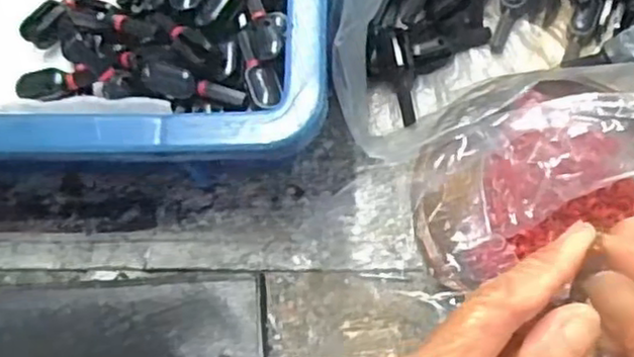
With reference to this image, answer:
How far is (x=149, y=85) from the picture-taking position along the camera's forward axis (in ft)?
0.99

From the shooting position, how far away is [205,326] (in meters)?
0.29

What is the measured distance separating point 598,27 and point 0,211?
0.937 ft

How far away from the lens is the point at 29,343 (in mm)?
301

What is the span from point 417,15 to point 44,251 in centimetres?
19.7

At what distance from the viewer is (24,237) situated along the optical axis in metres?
0.33

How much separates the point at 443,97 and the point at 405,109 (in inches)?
0.75

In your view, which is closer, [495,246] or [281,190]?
[495,246]

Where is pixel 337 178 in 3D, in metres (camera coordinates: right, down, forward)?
(0.011, 0.000, 0.314)

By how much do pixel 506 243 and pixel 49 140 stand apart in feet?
0.57

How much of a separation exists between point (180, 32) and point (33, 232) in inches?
4.37

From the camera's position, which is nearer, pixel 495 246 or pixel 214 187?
pixel 495 246

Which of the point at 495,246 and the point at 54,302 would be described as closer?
the point at 495,246

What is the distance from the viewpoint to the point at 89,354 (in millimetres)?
294

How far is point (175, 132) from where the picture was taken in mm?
248

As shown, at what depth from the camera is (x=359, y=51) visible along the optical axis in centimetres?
29.1

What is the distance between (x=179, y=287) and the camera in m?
0.30

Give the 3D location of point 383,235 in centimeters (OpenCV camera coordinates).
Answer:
(3.1, 2.5, 30.2)

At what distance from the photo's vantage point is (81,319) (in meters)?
0.30

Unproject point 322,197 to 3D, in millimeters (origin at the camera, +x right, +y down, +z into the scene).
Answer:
(4, 9, 311)

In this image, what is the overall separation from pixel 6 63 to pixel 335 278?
177 millimetres
